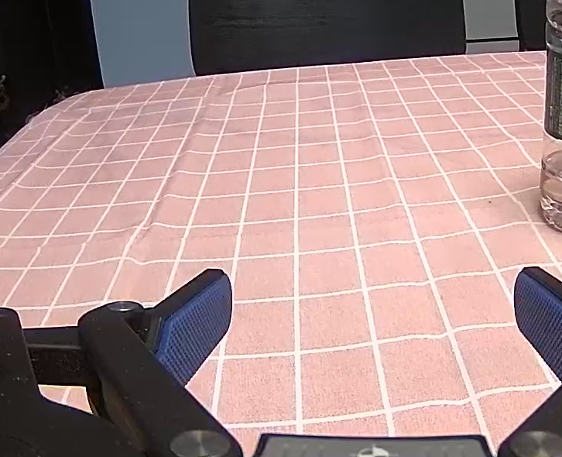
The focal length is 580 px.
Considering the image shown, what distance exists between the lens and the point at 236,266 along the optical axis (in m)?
0.362

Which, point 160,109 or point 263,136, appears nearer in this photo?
point 263,136

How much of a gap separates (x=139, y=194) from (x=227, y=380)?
239 millimetres

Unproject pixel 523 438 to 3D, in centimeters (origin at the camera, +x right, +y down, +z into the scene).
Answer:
(2.8, 2.7, 6.3)

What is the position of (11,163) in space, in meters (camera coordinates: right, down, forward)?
(-0.293, -0.059, 0.573)

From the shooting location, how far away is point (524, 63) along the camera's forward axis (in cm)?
68.1

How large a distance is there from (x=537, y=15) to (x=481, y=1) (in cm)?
135.6

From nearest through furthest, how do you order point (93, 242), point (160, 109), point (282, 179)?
point (93, 242), point (282, 179), point (160, 109)

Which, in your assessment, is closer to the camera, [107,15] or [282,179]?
[282,179]

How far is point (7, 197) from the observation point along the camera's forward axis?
494 millimetres

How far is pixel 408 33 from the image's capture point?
2.597ft

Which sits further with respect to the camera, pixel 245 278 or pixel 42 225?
pixel 42 225

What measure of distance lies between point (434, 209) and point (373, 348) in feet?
0.476

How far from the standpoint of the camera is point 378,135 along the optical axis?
0.527 metres

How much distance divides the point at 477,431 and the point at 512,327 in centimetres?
7.3

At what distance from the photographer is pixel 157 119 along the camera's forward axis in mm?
640

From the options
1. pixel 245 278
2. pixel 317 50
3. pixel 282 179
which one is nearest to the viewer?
pixel 245 278

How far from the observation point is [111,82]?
2.150 metres

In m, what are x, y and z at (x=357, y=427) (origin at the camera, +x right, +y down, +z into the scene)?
(0.030, 0.086, 0.237)

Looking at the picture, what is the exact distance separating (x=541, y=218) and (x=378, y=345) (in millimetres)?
160

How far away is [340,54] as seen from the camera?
80.0 cm

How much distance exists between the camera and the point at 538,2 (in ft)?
2.670

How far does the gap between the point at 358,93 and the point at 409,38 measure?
0.213 meters
